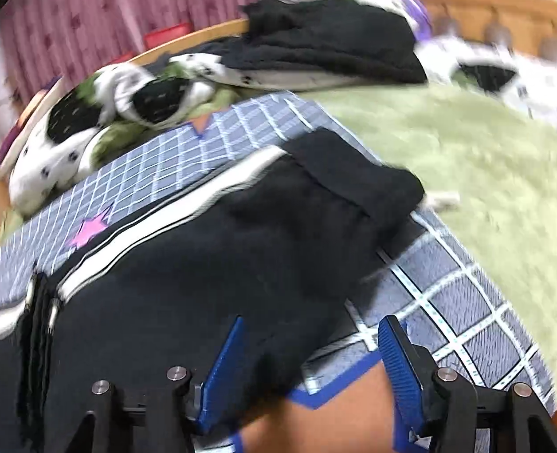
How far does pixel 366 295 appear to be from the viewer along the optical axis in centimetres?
17.3

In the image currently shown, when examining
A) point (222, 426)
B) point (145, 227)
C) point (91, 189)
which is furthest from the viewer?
point (91, 189)

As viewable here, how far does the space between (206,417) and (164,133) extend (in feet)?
1.931

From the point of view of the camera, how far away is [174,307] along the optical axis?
194mm

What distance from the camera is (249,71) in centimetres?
59.9

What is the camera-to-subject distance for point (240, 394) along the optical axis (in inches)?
5.11

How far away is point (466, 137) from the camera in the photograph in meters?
0.312

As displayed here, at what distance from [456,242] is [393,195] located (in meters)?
0.068

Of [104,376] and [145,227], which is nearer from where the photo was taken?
[104,376]

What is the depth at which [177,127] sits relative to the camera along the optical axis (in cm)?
53.4

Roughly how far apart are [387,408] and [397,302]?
0.231 ft

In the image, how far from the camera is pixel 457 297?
5.74 inches

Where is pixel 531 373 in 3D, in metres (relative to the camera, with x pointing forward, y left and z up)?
(0.092, -0.150, -0.086)

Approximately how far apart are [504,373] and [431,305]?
0.222 feet

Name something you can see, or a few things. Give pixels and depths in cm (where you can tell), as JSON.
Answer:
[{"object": "wooden bed rail", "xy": [528, 14]}, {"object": "orange star", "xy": [329, 445], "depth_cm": 10.9}, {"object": "pants", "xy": [351, 183], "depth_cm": 19.0}]

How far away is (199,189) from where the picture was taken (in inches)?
10.81

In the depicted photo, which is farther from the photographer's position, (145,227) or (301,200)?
(145,227)

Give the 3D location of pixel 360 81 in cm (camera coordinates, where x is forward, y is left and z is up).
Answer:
(59.6, -19.3, 36.7)
